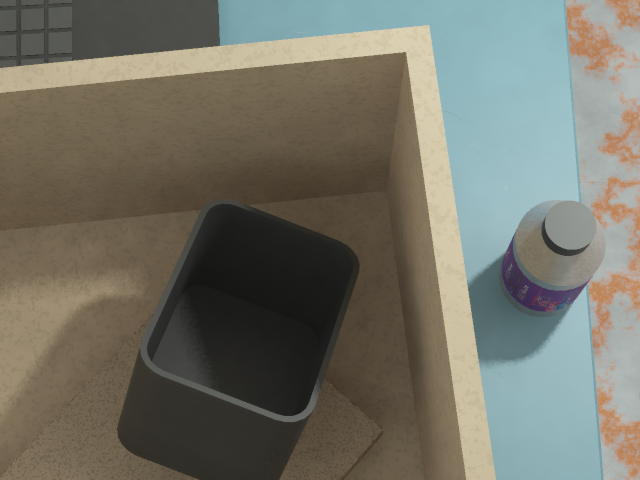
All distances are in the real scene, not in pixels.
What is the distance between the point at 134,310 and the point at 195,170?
0.112 meters

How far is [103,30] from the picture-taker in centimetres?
92.0

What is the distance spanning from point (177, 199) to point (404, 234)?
0.523ft

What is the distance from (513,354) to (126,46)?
0.335m

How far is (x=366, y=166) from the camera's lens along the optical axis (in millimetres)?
845

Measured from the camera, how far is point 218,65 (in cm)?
68.5

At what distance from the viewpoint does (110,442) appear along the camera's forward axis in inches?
32.22

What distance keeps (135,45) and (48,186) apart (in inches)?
5.78

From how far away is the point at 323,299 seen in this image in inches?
32.30

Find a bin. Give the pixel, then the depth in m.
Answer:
(240, 342), 0.822 m

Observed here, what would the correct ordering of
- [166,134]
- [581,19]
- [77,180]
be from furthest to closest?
[581,19], [77,180], [166,134]

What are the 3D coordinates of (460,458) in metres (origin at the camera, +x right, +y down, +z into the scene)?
(0.067, 0.104, 0.637)

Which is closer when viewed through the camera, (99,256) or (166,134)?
(166,134)

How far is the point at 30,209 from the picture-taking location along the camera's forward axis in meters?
0.853

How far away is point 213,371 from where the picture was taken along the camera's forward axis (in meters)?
0.804

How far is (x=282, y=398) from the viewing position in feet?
2.640

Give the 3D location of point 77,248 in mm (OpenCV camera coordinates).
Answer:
(-161, 6, 883)

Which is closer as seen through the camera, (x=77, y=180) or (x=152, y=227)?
(x=77, y=180)
